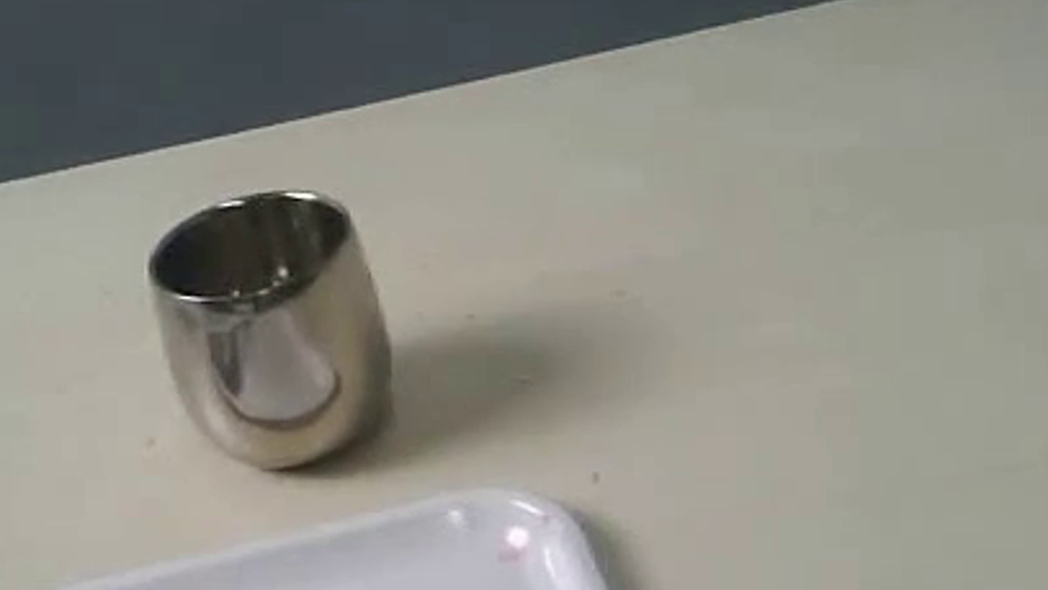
Could the gripper sweep through the whole left half of the photo and hit the small steel cup at (269, 328)?
A. no
B. yes
Answer: B
If the goal is to get the small steel cup at (269, 328) nearer the photo's vertical midline, should I tap its left or right side?
A. left
B. right
Answer: A
